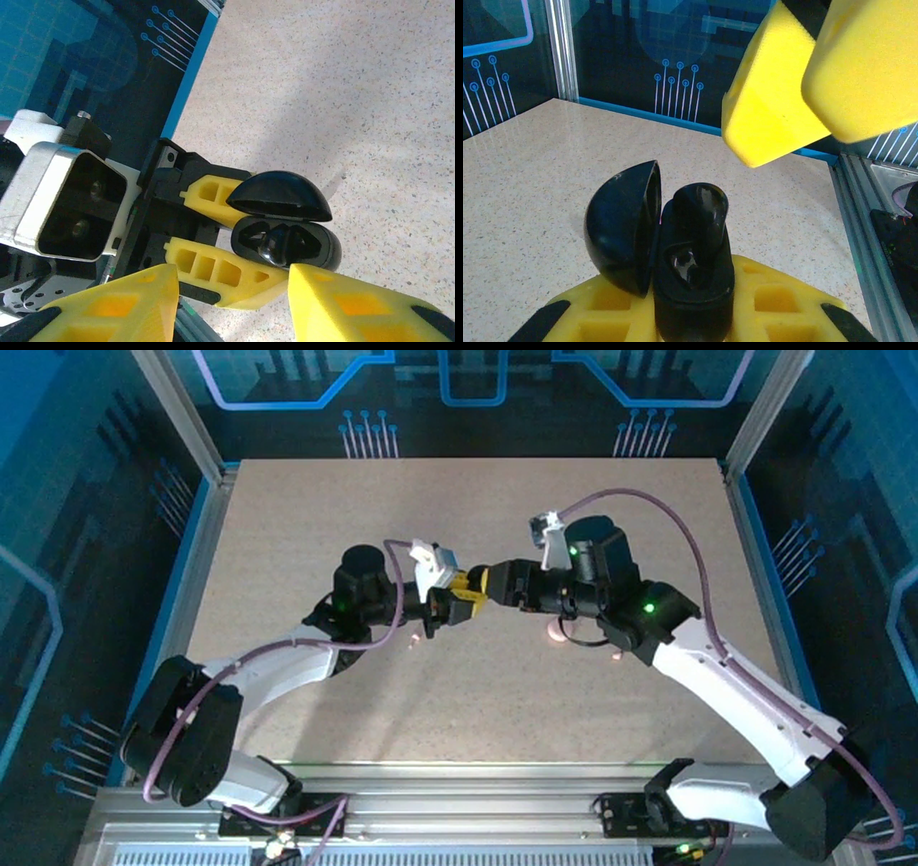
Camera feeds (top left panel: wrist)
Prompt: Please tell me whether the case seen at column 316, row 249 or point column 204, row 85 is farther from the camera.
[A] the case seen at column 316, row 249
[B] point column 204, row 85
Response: [B] point column 204, row 85

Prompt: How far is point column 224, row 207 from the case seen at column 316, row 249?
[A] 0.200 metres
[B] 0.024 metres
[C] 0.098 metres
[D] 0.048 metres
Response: [D] 0.048 metres

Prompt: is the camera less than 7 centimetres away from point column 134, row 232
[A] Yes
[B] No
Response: [B] No

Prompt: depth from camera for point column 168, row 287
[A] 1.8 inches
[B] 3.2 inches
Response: [B] 3.2 inches

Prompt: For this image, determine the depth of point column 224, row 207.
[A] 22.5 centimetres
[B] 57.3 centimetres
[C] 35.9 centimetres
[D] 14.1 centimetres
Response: [D] 14.1 centimetres

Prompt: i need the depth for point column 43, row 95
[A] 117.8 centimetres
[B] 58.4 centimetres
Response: [B] 58.4 centimetres

